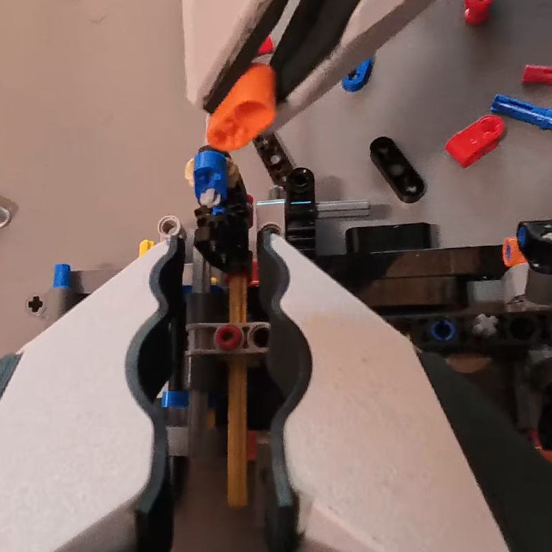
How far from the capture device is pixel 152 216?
187 mm

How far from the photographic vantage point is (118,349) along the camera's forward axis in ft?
0.302

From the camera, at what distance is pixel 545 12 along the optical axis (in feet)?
0.633

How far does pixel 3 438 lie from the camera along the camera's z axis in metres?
0.074

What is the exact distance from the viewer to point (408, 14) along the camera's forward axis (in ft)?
0.324

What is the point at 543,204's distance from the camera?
0.559 ft

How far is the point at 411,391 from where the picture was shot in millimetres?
89

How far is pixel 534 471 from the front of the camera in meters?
0.077

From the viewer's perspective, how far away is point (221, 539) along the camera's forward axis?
14.8 cm
